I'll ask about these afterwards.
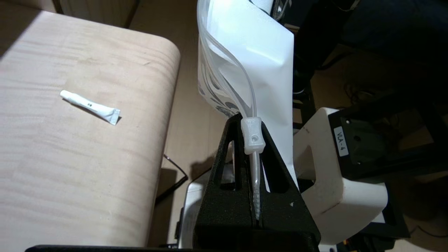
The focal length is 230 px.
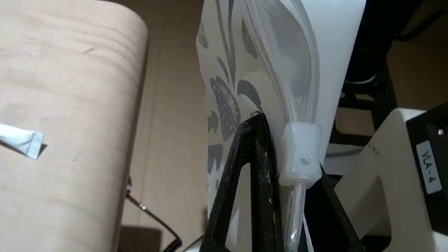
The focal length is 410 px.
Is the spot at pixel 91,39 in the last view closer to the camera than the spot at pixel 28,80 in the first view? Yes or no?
No
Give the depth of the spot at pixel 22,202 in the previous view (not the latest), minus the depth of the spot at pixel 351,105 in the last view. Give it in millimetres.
-425
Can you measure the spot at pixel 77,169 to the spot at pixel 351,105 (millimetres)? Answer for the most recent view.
461
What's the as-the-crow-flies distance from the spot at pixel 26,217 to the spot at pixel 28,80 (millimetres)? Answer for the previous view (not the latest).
171
